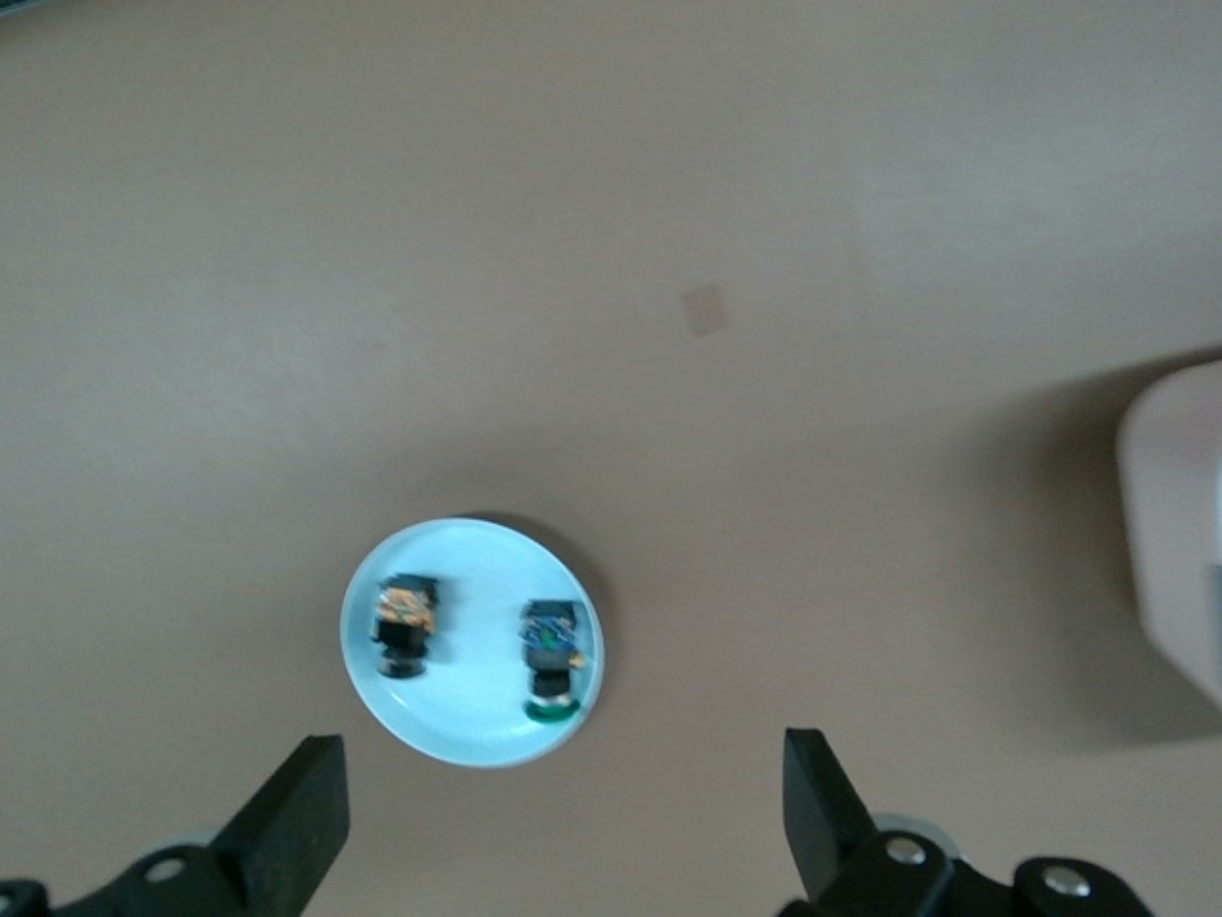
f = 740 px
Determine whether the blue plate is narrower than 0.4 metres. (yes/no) Yes
